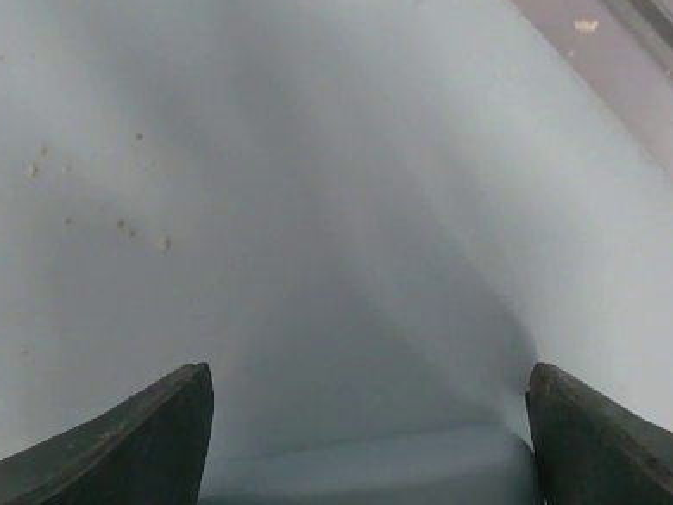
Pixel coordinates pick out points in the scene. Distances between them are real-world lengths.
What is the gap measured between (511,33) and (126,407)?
115 millimetres

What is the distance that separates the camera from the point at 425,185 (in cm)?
15.9

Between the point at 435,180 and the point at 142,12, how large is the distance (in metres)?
0.083

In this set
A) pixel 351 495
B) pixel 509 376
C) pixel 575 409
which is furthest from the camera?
pixel 509 376

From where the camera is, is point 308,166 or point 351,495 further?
point 308,166

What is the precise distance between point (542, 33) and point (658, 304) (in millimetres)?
67

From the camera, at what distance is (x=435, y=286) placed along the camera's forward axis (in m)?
0.159

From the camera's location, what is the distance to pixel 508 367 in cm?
15.6

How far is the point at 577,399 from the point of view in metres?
0.114

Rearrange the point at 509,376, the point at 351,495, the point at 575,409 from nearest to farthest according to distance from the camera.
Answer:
the point at 575,409
the point at 351,495
the point at 509,376

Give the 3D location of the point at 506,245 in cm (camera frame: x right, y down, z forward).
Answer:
(4.0, -0.2, 15.6)

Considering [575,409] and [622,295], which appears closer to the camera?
[575,409]

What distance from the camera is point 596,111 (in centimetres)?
15.4

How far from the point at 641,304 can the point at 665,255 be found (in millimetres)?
12

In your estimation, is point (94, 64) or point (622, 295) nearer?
point (622, 295)

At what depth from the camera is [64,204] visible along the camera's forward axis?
178mm

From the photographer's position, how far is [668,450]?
89 millimetres

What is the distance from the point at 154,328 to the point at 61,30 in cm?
7.8

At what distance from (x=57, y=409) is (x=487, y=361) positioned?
113 mm

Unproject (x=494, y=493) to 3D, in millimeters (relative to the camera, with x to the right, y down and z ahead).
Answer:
(32, 48, 130)

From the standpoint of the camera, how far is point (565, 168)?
15.3 cm

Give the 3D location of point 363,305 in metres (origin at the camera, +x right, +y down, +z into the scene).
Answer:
(0.007, 0.013, 0.163)

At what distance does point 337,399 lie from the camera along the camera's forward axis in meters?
0.164
